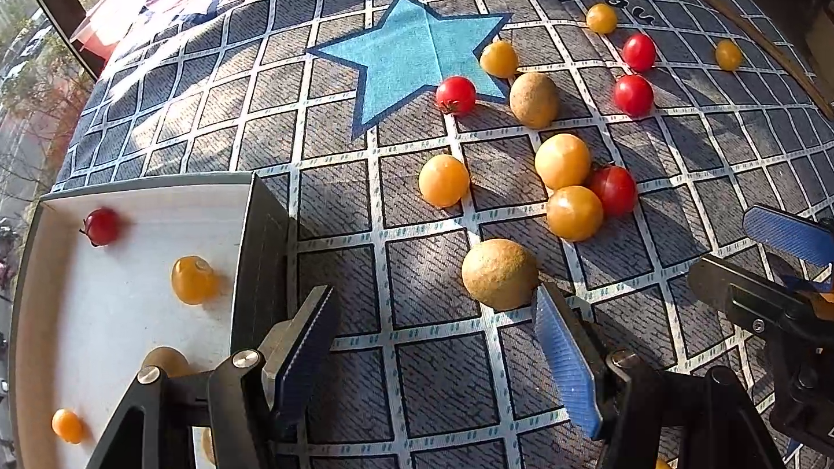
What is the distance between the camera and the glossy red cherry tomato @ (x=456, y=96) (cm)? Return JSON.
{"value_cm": 16.5}

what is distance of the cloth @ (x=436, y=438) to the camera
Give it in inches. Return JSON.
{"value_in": 4.3}

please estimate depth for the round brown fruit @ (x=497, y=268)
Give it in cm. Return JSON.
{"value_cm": 11.7}

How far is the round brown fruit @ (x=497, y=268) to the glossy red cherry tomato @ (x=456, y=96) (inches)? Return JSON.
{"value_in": 3.4}

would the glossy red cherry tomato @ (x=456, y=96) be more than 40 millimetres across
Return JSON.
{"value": false}

